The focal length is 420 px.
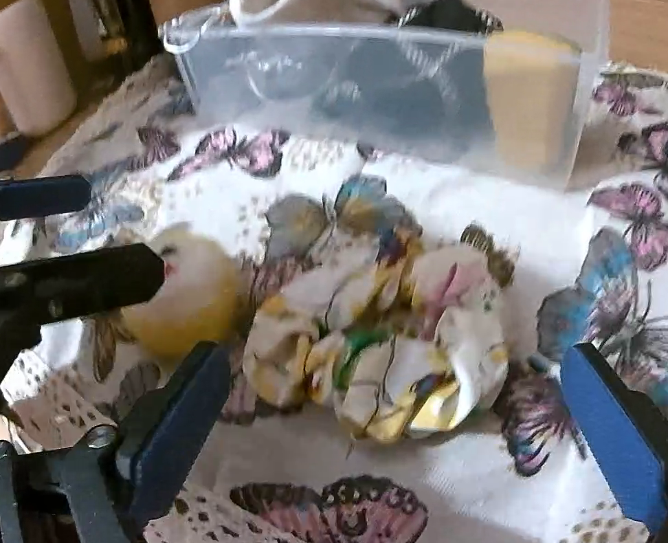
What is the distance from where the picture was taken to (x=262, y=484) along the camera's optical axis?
11.9 centimetres

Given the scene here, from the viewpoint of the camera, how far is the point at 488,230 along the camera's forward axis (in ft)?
0.568

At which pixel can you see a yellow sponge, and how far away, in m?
(532, 102), 0.152 m

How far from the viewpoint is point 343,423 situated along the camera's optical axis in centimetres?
11.6

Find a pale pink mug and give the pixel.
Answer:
[24,64]

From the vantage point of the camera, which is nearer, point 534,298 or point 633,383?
point 633,383

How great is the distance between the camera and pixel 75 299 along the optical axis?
99mm

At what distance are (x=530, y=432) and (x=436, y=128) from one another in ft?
0.474

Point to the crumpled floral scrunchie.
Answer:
(385, 335)

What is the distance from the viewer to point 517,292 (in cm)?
15.0

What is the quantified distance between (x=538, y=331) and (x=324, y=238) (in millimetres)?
99

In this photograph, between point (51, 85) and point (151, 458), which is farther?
point (51, 85)

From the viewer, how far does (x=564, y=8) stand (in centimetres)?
22.5

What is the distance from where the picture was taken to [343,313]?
0.143 meters

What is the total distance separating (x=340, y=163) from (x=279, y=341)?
0.122 metres

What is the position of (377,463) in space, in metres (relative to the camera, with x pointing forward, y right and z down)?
(0.118, 0.011, 0.058)

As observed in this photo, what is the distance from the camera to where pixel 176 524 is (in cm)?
11.1

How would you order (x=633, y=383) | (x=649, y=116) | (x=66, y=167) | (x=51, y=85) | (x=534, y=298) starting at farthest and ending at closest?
1. (x=51, y=85)
2. (x=66, y=167)
3. (x=649, y=116)
4. (x=534, y=298)
5. (x=633, y=383)

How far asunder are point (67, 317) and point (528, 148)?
0.189 m

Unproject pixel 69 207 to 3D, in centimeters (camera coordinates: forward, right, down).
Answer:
(18.3, -13.5, -2.8)
